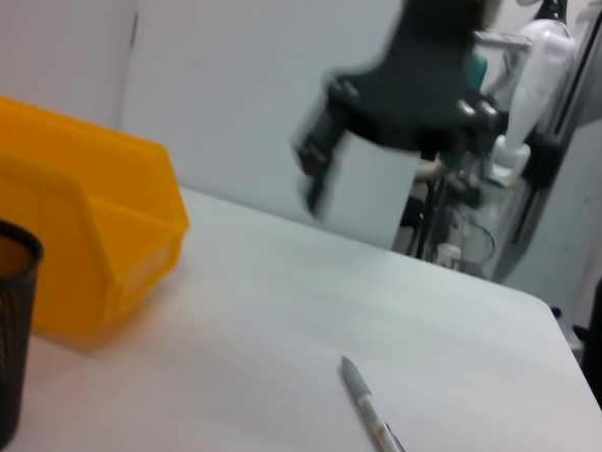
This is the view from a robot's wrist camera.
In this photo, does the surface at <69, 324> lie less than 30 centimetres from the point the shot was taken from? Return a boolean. false
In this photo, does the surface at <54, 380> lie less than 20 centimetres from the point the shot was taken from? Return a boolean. false
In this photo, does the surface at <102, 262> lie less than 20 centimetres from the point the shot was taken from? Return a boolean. false
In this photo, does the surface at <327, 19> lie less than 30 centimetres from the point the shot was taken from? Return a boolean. false
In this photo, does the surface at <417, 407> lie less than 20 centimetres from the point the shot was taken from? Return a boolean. false
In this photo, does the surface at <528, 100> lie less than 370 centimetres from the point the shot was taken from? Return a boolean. true
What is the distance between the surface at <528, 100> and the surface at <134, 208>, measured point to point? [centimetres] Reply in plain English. About 151.9 centimetres.
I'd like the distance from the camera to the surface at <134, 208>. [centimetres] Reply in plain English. 52.9 centimetres, roughly.
